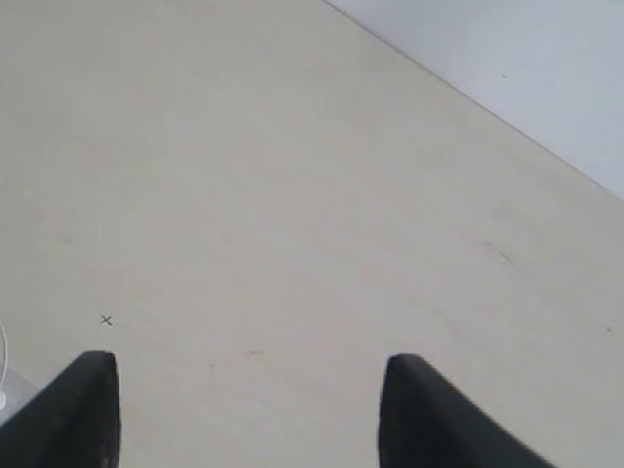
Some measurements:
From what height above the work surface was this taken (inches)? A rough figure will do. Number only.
18

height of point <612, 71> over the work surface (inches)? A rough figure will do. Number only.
4

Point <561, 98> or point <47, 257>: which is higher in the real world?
point <561, 98>

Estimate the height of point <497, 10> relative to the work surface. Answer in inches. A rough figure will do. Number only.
4

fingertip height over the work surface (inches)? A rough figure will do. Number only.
13

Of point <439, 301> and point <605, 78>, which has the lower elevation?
point <439, 301>

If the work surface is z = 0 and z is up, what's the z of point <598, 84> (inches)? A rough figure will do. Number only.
4

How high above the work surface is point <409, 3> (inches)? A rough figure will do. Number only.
2

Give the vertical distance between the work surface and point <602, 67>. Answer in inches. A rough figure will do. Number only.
4

